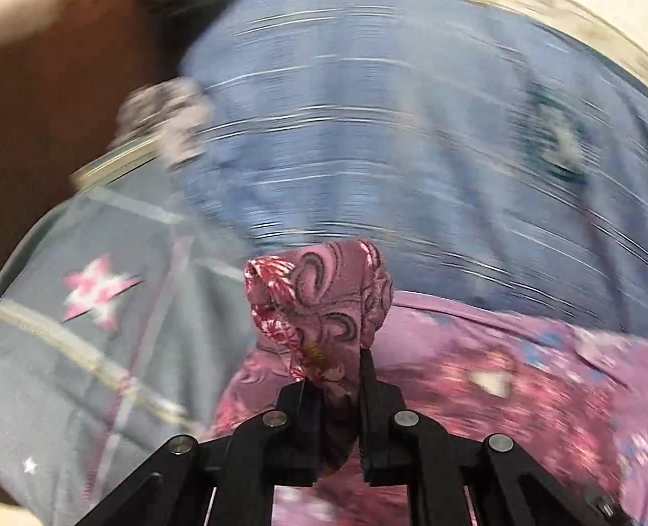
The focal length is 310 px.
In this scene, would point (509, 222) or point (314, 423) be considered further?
point (509, 222)

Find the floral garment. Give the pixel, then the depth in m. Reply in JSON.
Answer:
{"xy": [325, 302], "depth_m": 0.097}

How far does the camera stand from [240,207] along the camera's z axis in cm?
39.9

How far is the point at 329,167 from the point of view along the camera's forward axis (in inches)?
14.18

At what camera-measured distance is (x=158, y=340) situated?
286mm

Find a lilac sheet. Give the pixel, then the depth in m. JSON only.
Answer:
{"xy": [530, 332], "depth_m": 0.371}

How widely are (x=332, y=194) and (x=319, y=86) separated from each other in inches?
5.39

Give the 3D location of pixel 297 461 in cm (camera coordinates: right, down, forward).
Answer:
(-0.7, 4.9, 6.5)

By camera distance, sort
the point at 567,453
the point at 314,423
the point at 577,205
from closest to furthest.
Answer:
the point at 314,423 < the point at 567,453 < the point at 577,205

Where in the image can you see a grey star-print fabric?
(54,352)

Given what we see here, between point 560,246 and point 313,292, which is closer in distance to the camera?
point 313,292

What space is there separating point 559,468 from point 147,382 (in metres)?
0.48

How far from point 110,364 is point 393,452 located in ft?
0.97

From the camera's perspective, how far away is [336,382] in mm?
93

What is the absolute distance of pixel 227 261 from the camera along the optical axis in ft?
1.25

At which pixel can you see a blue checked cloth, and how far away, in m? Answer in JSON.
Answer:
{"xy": [430, 152], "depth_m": 0.334}

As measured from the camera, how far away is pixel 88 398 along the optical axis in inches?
8.23

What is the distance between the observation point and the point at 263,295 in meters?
0.09

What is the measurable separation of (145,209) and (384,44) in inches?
14.45

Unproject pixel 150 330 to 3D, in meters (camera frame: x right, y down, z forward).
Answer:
(-0.186, 0.069, 0.287)

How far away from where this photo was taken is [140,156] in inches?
15.96
